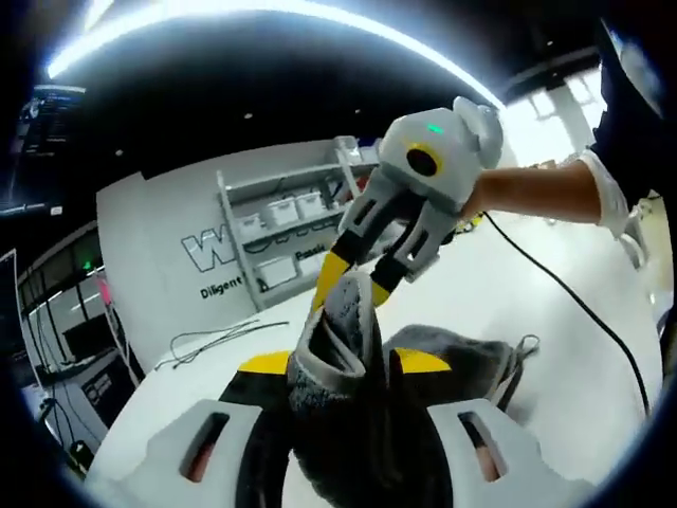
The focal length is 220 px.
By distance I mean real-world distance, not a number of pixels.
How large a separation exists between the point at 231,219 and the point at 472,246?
76.86 inches

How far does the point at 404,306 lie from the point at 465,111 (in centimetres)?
41.9

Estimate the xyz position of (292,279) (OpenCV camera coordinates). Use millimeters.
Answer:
(-539, 296, 2356)

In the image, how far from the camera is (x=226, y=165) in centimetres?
252.2

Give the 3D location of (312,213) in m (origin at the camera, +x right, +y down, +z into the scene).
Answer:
(-0.324, -0.420, 2.377)

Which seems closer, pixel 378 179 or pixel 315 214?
pixel 378 179

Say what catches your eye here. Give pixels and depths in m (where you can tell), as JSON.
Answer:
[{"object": "black cable", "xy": [578, 300]}, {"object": "grey towel", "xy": [457, 356], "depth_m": 0.196}, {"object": "white table", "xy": [561, 413]}]

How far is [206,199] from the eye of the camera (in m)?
2.319

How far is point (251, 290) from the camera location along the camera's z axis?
2.431m

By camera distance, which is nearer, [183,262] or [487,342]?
[487,342]

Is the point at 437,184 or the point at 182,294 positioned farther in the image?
the point at 182,294

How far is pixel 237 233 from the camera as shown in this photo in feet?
6.393

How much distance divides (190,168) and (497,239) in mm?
3130

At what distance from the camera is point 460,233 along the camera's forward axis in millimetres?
1056

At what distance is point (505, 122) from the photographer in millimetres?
3744

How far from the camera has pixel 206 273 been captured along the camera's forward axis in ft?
7.243

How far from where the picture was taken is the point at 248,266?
2.002m

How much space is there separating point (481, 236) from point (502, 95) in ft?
17.212
